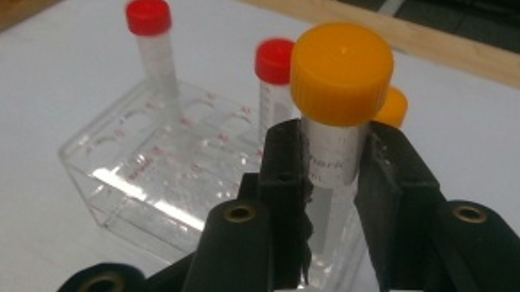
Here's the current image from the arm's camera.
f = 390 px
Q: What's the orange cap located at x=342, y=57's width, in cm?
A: 1.7cm
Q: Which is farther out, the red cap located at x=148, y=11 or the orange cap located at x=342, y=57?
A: the red cap
